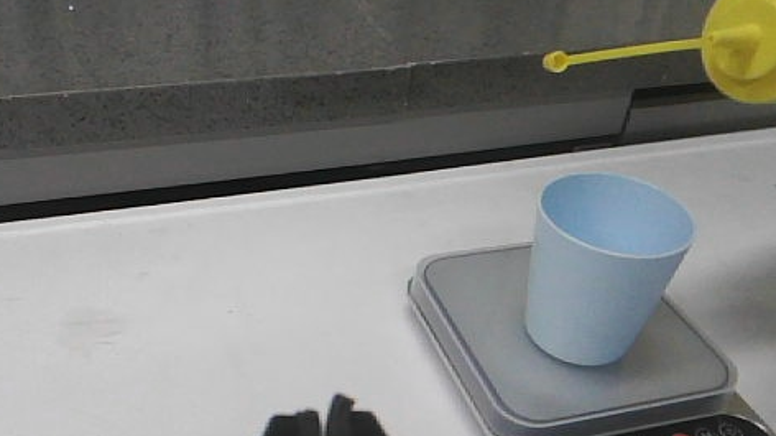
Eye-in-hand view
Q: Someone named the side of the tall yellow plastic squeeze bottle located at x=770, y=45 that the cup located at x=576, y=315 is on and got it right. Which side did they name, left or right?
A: left
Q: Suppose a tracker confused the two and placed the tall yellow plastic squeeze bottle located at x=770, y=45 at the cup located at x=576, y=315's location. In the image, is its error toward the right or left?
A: left
